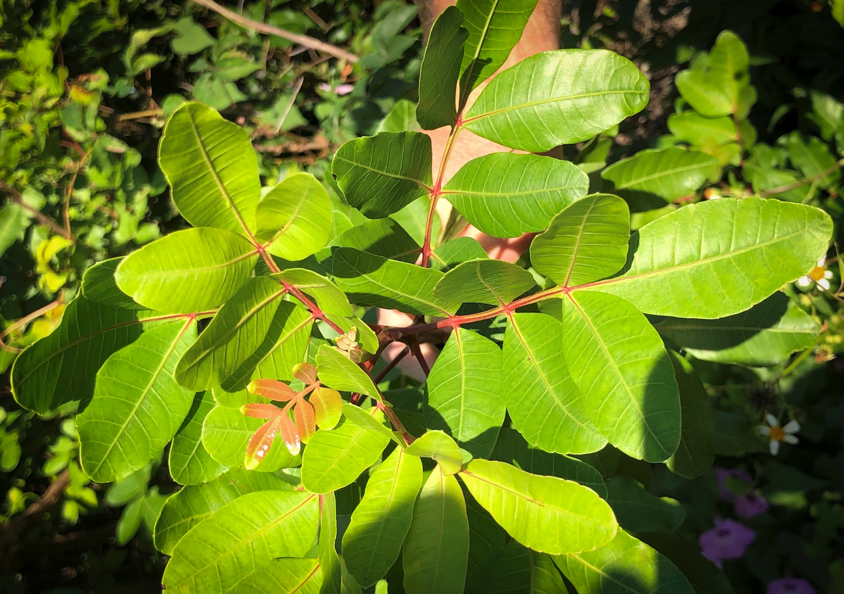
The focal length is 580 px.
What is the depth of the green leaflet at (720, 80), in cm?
32.6
